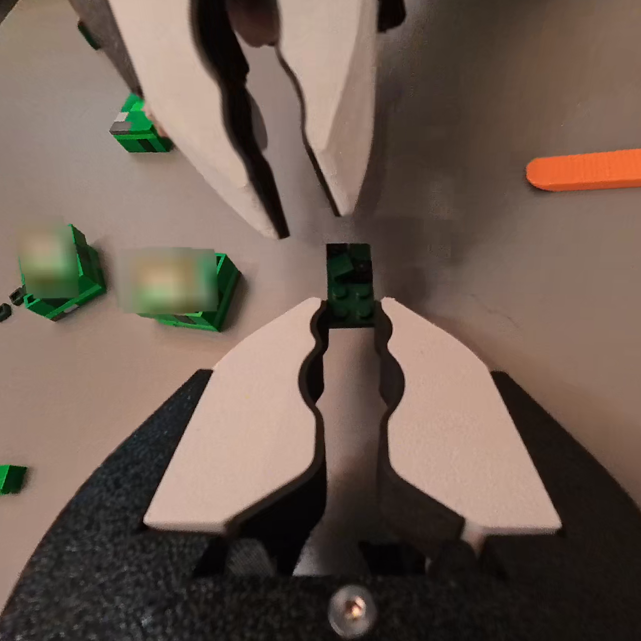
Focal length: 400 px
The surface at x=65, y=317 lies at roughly 22.1 cm from the camera.
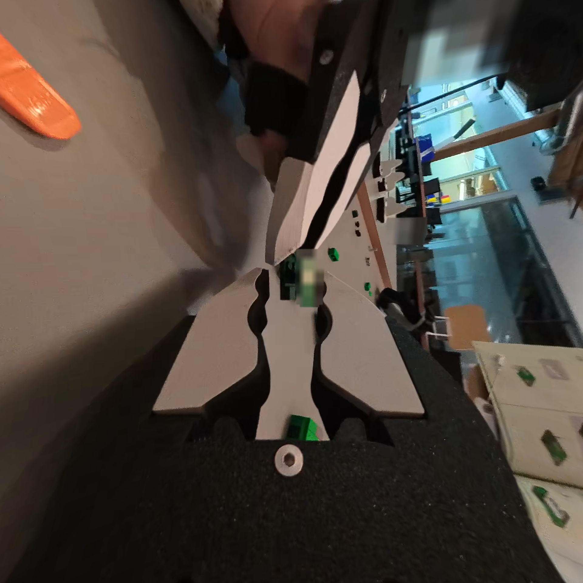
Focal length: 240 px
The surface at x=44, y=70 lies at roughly 8.1 cm from the camera.
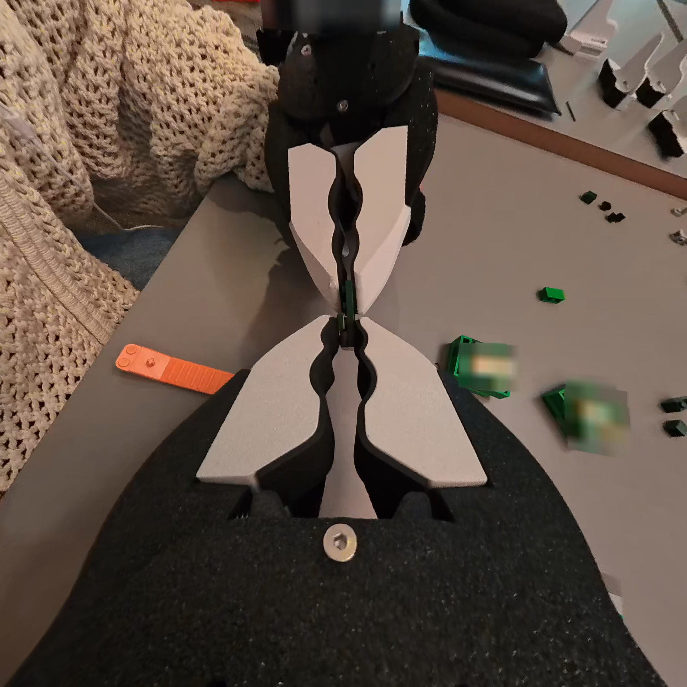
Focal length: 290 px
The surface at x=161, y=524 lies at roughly 5.5 cm from the camera.
